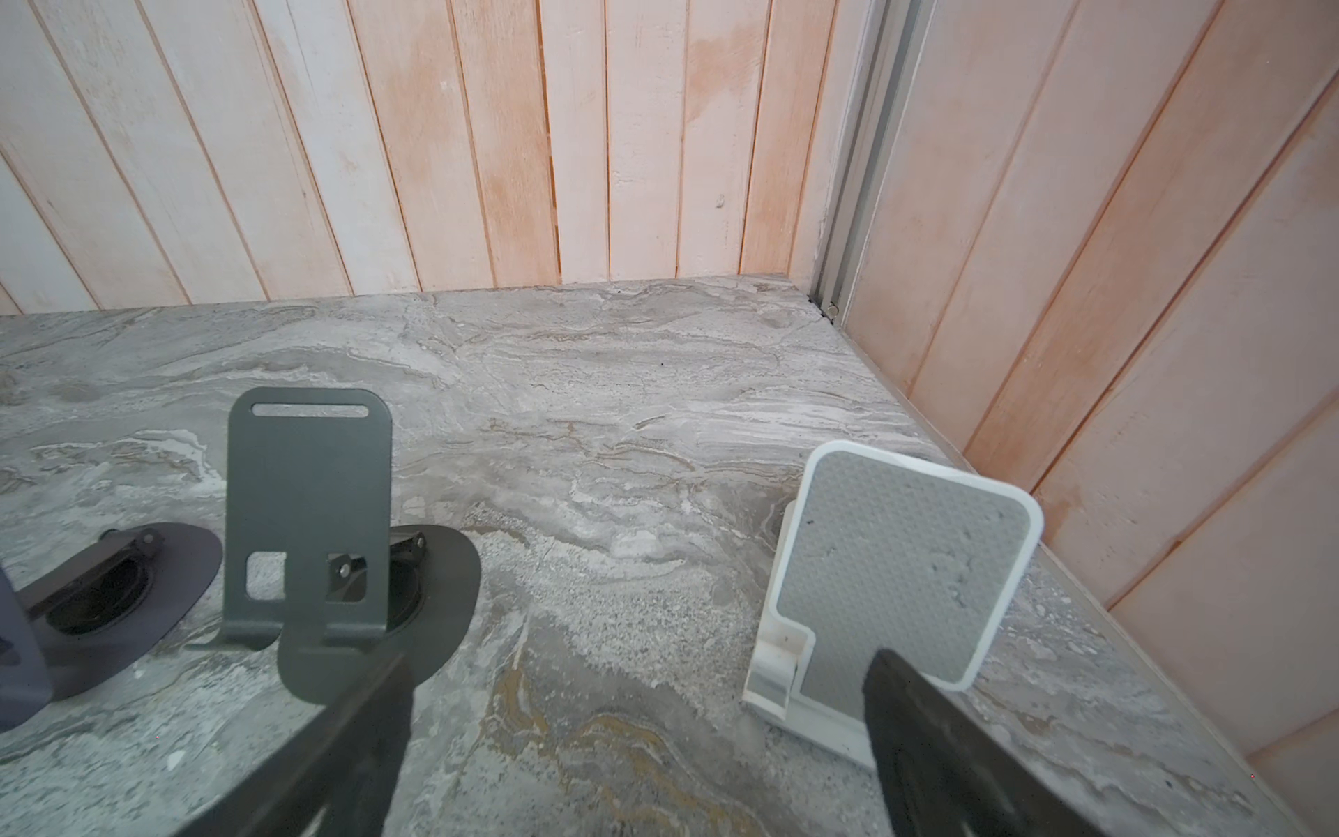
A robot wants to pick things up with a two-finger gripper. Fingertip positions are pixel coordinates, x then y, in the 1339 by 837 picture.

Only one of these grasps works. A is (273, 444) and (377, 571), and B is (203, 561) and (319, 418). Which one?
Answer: B

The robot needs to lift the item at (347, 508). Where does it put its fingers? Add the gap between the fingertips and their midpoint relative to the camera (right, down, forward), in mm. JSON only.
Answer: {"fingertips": [[186, 515], [444, 485]], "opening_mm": 86, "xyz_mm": [-114, 30, 168]}

